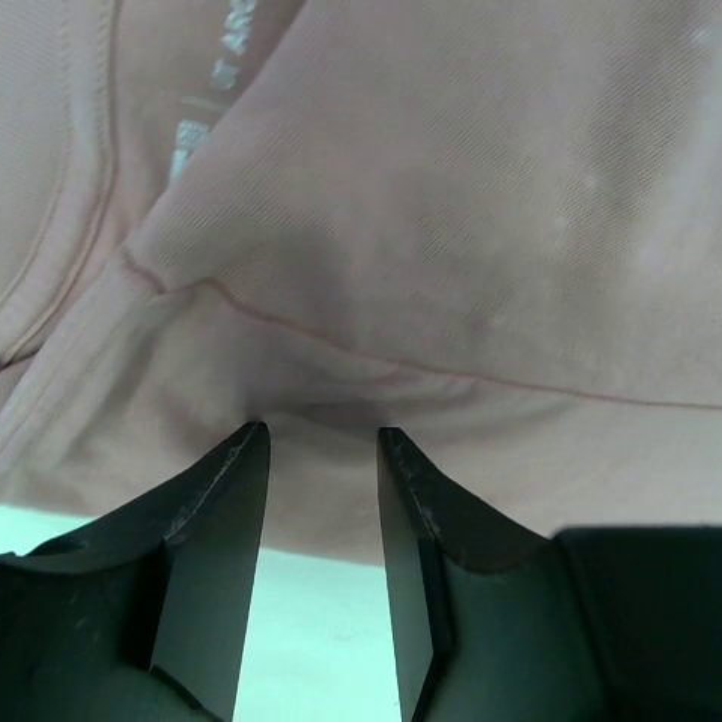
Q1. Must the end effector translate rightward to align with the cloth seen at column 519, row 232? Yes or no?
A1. yes

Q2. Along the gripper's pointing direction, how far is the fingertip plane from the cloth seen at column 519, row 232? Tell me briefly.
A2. Looks like 2.1 cm.

